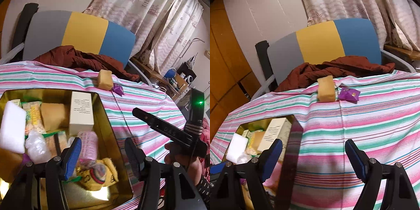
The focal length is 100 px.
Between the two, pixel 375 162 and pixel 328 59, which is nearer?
pixel 375 162

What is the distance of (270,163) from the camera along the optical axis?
7.1 cm

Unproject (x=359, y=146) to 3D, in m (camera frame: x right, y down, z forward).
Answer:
(0.092, 0.083, 0.175)

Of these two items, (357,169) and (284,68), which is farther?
(284,68)

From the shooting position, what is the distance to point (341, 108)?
0.270m

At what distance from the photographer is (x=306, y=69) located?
595 mm

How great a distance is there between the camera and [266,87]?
0.834 m

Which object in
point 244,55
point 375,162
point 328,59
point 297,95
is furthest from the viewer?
point 244,55

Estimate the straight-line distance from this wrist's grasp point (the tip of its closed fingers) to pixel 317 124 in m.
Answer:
0.124

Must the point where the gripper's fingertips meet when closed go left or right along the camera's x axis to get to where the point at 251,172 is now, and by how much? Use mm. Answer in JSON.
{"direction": "left", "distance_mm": 47}

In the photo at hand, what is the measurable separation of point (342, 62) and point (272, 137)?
1.544 ft

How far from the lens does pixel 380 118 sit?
21.0 centimetres

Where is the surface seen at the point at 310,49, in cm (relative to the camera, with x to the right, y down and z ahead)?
(-4.1, -50.6, 79.7)

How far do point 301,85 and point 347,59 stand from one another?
0.960ft

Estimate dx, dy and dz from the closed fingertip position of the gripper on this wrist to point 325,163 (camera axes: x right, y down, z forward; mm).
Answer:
(23, 66, 42)

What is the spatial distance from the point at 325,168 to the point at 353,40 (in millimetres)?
929

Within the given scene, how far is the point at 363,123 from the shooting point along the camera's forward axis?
21.7 centimetres

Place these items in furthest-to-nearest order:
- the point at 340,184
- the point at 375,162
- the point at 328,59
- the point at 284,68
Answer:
the point at 284,68
the point at 328,59
the point at 340,184
the point at 375,162

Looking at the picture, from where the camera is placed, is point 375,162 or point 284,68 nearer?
point 375,162

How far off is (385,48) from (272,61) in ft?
4.144

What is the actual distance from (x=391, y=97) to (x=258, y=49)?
4.258 feet

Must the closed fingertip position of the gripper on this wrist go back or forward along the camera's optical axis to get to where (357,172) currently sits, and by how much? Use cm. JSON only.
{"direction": "back", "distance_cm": 5.9}

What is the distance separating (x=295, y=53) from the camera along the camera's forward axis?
0.839 metres

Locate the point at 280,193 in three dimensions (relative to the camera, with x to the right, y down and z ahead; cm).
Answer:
(-5.5, 14.0, 10.4)

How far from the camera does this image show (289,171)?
149mm

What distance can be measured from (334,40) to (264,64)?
82.3cm

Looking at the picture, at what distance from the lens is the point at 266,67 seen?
3.378 ft
